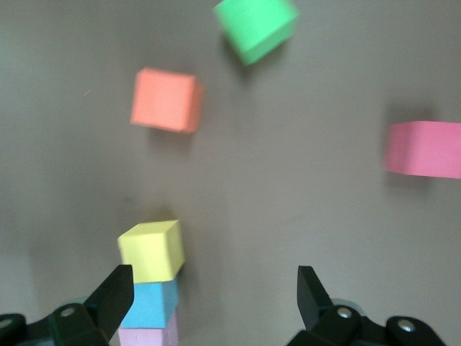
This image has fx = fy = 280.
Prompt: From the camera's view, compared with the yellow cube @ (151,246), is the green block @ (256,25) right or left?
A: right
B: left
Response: A

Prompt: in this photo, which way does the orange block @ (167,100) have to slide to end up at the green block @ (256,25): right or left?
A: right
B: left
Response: A

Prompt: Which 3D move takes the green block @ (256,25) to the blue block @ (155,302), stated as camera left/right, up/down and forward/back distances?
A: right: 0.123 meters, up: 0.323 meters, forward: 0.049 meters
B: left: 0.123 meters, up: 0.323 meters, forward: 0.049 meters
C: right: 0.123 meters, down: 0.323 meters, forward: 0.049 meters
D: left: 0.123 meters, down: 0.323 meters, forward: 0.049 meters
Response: D

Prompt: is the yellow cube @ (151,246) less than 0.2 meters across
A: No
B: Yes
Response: B

